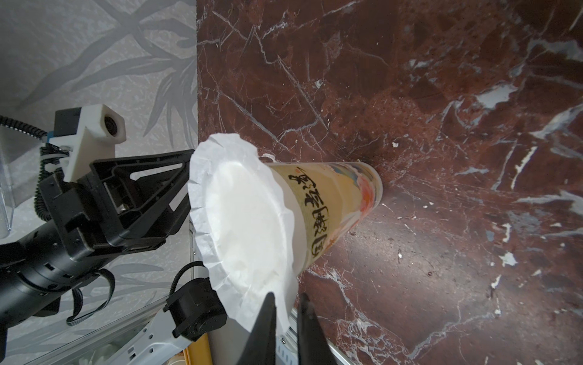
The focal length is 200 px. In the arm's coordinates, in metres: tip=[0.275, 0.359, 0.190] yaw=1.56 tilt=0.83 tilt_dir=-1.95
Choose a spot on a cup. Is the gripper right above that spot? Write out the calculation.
Cup: at (332, 193)
Where the gripper would land: (287, 299)
Error right in the image: about -0.019 m (measured in the arm's xy plane; from this camera angle, the point appears right of the landing spot)
Error up in the image: about 0.034 m
Image right, in the arm's axes = (cos(yaw), sin(yaw)) = (cos(1.56), sin(1.56)) = (0.011, 1.000)
Image up, in the arm's axes = (-sin(yaw), cos(yaw)) = (-1.000, 0.011)
Move = error right * image right + error up * image up = -0.019 * (0.011, 1.000) + 0.034 * (-1.000, 0.011) = (-0.034, -0.019) m
Target = tip + move = (0.275, 0.359) + (-0.034, -0.019) = (0.241, 0.340) m
Distance to move = sqrt((-0.034)^2 + (-0.019)^2) = 0.039 m
Lined up (within 0.02 m)? 0.039 >= 0.02, so no
